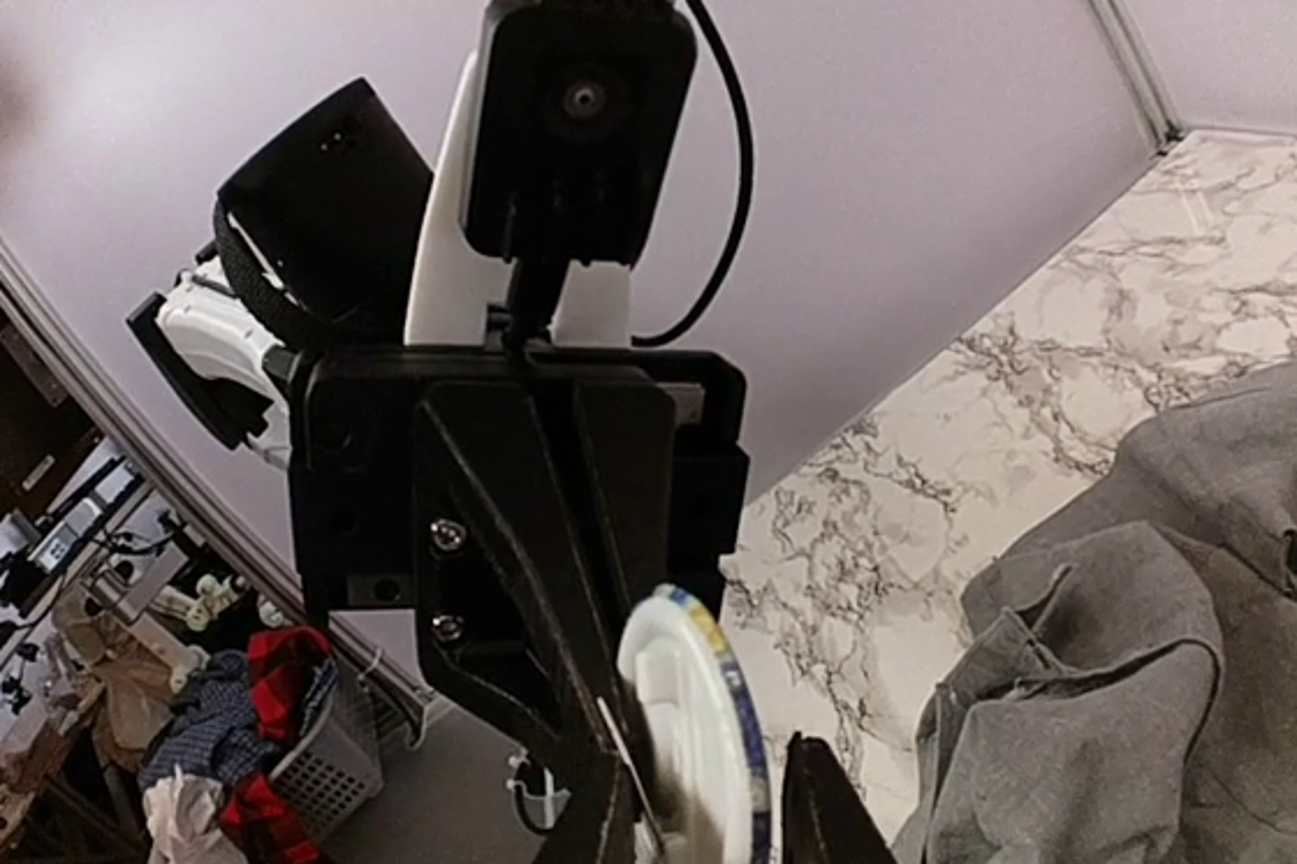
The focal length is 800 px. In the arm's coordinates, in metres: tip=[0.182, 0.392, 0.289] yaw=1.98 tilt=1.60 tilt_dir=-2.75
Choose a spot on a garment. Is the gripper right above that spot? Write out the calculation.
Garment: at (1168, 753)
Spot straight below the gripper: (698, 782)
Error right in the picture ≈ 0.061 m
Error up in the picture ≈ 0.066 m
Picture right, in the arm's axes = (cos(yaw), sin(yaw)) = (cos(1.98), sin(1.98)) = (-0.398, 0.917)
Picture up, in the arm's axes = (-sin(yaw), cos(yaw)) = (-0.917, -0.398)
Move = error right · picture right + error up · picture up = 0.061 · (-0.398, 0.917) + 0.066 · (-0.917, -0.398) = (-0.085, 0.030) m
Target = tip + move = (0.182, 0.392) + (-0.085, 0.030) = (0.097, 0.422) m
Length of the move = √((-0.085)² + 0.030²) = 0.090 m
Lined up (within 0.02 m)? 0.090 ≥ 0.02, so no
